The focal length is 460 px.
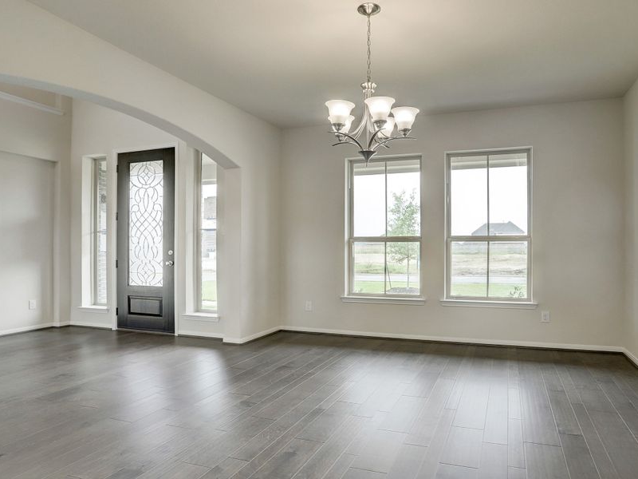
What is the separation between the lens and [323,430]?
9.61 ft

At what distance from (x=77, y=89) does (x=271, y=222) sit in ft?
10.1

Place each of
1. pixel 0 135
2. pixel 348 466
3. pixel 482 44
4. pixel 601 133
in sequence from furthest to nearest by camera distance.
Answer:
pixel 0 135, pixel 601 133, pixel 482 44, pixel 348 466

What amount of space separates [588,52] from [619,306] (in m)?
2.71

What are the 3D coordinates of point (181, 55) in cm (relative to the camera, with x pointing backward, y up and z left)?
(-398, 157, 117)

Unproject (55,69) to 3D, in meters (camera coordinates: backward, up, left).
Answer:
(-3.32, 1.19, 1.85)

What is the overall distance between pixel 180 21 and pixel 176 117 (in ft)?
4.13

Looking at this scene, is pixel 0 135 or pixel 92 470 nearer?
pixel 92 470

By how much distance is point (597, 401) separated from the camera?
3.39m

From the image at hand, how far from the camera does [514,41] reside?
141 inches

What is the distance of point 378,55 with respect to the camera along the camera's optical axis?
3909 millimetres

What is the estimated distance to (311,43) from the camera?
368 cm

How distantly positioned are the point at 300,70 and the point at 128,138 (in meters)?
3.32

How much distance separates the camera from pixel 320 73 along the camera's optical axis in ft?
14.2

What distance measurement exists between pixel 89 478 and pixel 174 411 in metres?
0.96

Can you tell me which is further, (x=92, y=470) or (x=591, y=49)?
(x=591, y=49)

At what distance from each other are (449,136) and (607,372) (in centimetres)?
304

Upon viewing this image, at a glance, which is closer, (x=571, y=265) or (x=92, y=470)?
(x=92, y=470)

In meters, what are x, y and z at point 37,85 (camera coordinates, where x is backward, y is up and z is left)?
(-3.32, 1.08, 1.98)

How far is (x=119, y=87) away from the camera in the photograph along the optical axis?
3.84 meters

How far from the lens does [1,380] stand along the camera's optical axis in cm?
411

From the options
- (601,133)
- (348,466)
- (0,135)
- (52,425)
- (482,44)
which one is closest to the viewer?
(348,466)

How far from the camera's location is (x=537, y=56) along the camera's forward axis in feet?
12.6
